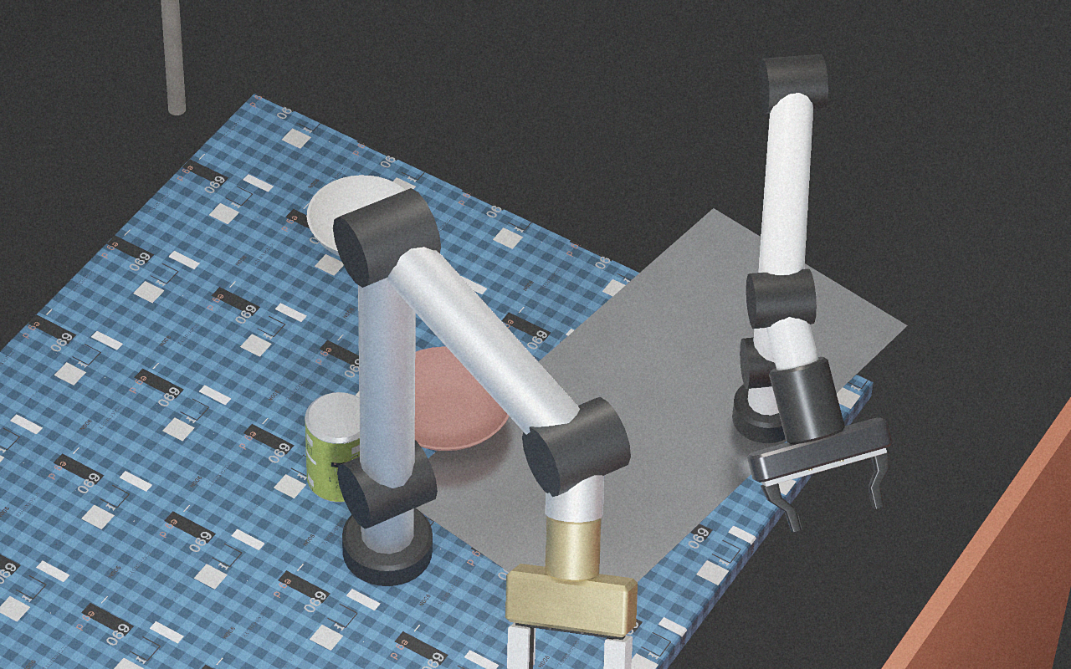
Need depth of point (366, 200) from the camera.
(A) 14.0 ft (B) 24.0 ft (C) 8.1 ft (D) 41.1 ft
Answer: (A)
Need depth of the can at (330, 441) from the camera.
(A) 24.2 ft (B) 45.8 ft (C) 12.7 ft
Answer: (C)
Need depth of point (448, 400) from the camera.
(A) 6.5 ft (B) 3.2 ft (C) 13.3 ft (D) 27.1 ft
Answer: (C)
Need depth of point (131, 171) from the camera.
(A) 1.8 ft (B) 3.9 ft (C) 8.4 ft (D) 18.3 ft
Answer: (D)
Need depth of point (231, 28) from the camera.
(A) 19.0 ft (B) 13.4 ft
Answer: (A)
